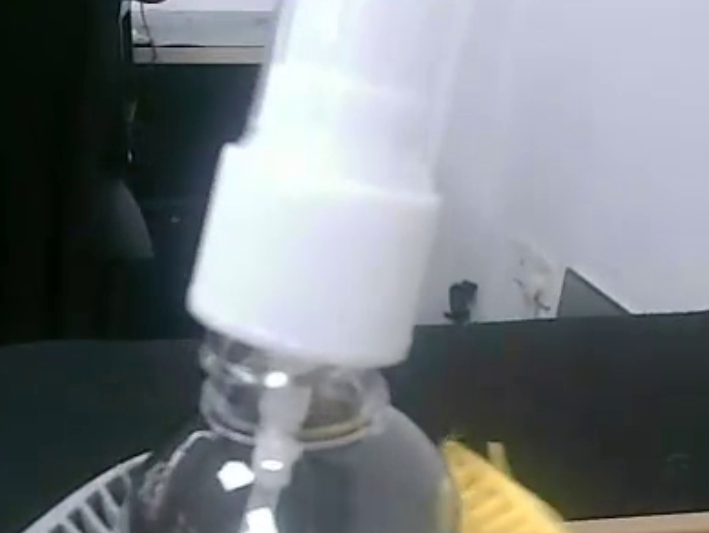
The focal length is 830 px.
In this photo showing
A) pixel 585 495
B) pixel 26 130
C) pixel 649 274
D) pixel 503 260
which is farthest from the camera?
pixel 503 260

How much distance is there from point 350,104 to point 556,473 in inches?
8.43

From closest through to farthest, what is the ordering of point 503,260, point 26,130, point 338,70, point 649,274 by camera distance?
1. point 338,70
2. point 26,130
3. point 649,274
4. point 503,260

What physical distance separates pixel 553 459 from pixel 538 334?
0.304ft

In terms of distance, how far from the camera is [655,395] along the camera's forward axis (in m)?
0.326

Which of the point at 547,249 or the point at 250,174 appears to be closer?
the point at 250,174

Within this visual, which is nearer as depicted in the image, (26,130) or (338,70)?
(338,70)

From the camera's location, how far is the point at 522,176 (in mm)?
1411

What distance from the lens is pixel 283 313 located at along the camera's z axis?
8.9 centimetres

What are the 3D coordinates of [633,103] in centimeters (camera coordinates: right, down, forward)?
(36.0, -21.1, 113.7)

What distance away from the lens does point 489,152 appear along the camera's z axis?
59.11 inches

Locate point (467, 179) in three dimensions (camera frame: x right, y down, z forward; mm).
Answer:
(209, -160, 1584)

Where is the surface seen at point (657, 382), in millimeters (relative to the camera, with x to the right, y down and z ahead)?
(118, 46, 336)

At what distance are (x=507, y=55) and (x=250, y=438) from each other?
1.406 metres

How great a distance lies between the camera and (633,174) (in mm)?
1146

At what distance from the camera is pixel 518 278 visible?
1.441 metres

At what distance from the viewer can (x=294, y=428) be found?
0.094 meters

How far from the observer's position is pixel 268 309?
0.089 m

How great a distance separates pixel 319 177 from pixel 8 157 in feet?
1.543

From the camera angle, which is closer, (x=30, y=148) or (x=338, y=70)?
(x=338, y=70)

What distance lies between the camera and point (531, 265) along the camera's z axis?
55.14 inches

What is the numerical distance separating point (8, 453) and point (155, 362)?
0.241 feet

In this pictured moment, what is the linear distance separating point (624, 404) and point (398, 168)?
255 millimetres
